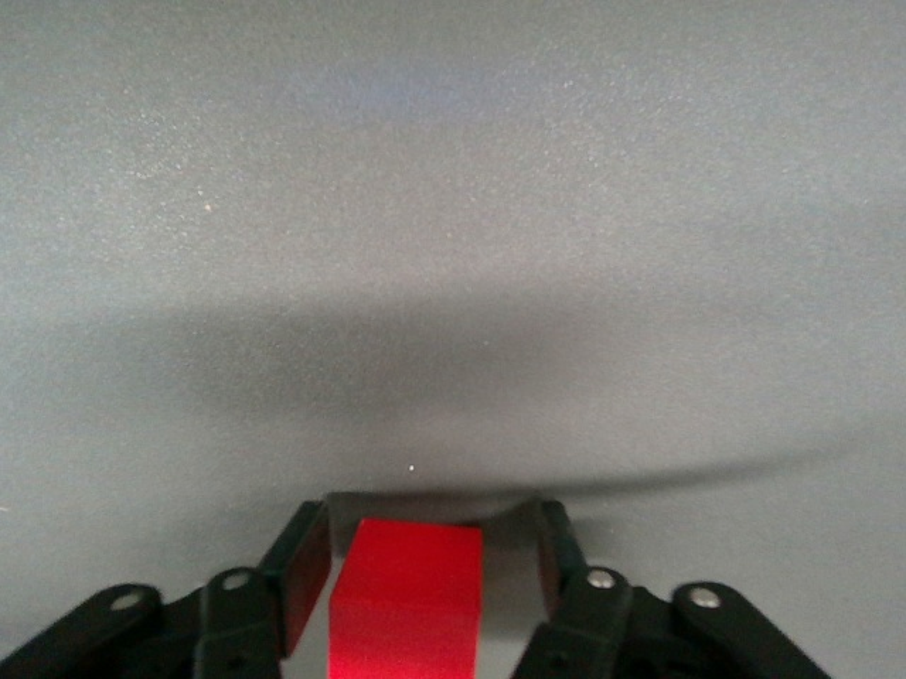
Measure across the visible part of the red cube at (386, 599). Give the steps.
Physical size ≈ 3.3 cm
Edges: (330, 597), (481, 604)
Size in the image = √((481 - 330)² + (604 - 597)²) = 151 px
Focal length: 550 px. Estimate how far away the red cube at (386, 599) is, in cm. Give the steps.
Distance from the camera = focal length × physical size / size in the image = 550 × 3.3 / 151 = 12.0 cm
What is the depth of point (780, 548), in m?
0.153
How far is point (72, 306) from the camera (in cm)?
14.6
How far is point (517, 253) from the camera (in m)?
0.139
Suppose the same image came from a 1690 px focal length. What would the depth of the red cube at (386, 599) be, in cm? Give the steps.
Distance from the camera = focal length × physical size / size in the image = 1690 × 3.3 / 151 = 36.9 cm
